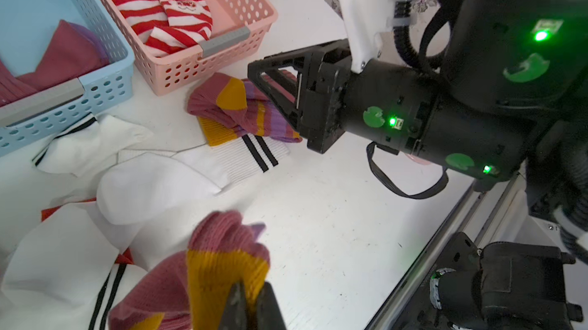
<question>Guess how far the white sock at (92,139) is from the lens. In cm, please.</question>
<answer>about 32.1cm</answer>
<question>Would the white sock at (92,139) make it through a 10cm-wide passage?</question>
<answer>yes</answer>
